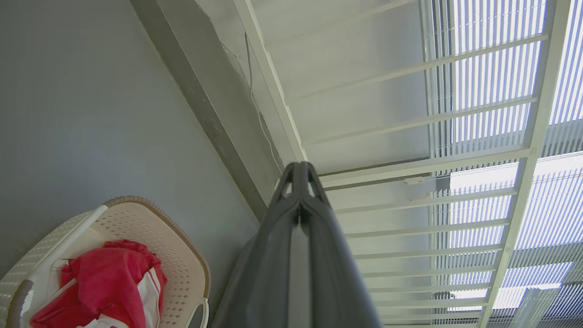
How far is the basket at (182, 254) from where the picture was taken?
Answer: As far as I can tell, the basket at (182, 254) is 43.5 centimetres from the camera.
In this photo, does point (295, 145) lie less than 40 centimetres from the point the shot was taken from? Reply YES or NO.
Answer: NO.
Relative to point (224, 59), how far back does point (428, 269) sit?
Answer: Measured from the camera, point (428, 269) sits behind point (224, 59) by 40.1 centimetres.
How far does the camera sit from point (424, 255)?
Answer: Point (424, 255) appears at a camera distance of 110.4 centimetres.
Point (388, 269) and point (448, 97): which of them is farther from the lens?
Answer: In terms of distance to the camera, between point (388, 269) and point (448, 97) the larger belongs to point (388, 269).
